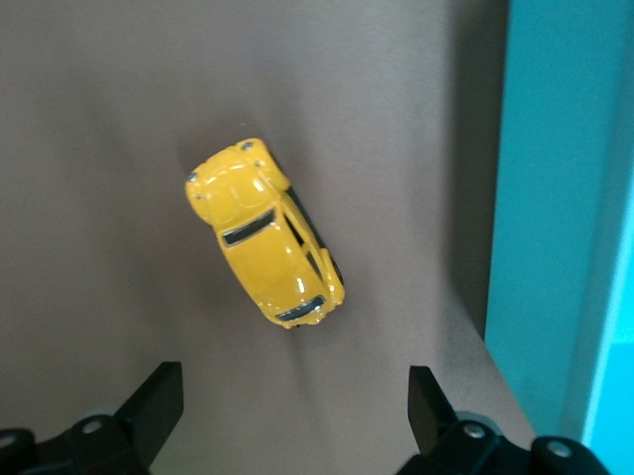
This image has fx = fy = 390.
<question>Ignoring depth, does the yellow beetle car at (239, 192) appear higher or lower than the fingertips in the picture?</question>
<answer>Higher</answer>
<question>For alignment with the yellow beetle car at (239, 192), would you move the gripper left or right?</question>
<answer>Left</answer>
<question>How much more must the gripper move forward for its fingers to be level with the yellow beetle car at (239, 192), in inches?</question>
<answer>~1.2 in</answer>
